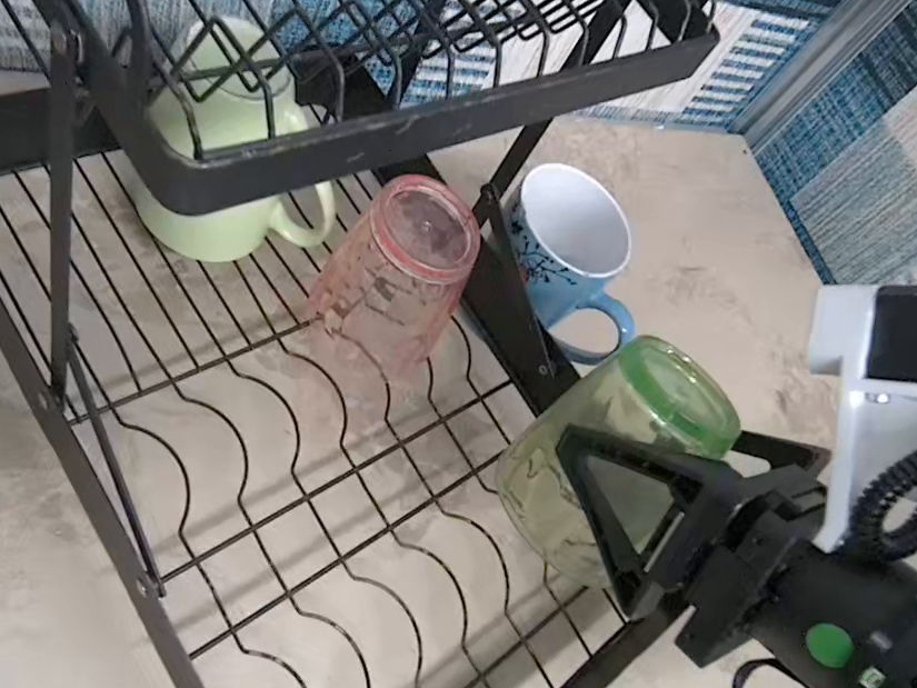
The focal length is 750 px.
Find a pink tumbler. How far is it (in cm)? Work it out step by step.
Location: (385, 297)
Edge pixels: (343, 362), (452, 193)
Span in pixels = √((452 - 343)² + (362 - 193)²) = 201 px
Real span ≈ 11.6 cm
Depth = focal length · real span / span in pixels = 750 · 11.6 / 201 = 43.3 cm
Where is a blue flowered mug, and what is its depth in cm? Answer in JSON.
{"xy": [569, 232], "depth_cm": 49.6}
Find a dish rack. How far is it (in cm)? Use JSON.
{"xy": [377, 645], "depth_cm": 41.0}
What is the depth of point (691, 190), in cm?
71.7
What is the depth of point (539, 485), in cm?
37.1
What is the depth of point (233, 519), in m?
0.41
